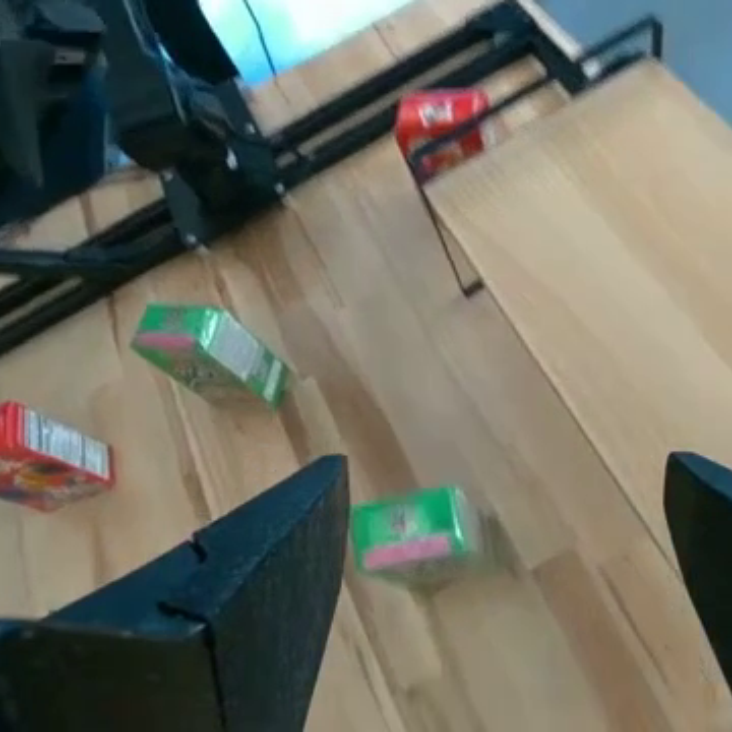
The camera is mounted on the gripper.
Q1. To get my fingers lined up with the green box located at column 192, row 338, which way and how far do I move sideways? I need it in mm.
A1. Roughly 208 millimeters to the left.

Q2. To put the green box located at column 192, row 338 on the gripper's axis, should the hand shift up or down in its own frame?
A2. The gripper should go down.

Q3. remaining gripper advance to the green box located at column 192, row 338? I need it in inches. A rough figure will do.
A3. Approximately 15 inches.

